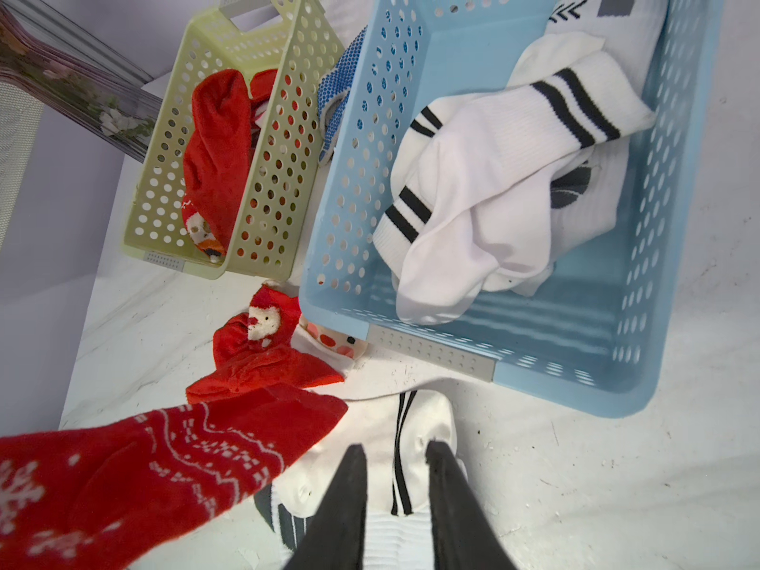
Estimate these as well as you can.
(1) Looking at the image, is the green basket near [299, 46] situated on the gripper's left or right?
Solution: left
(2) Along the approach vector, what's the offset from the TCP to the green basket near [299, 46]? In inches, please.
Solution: 12.5 in
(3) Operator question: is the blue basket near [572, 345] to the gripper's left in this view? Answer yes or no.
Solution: no
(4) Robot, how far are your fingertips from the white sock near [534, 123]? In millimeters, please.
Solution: 211 mm
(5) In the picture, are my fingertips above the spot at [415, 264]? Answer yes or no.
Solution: no
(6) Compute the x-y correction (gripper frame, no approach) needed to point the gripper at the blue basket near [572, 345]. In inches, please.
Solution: 4.8 in to the right and 2.0 in down
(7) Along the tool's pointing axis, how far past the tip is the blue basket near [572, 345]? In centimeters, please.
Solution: 11.8 cm
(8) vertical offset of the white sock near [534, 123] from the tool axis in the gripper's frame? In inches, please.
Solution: 3.1 in up
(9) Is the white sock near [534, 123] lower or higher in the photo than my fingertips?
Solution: higher
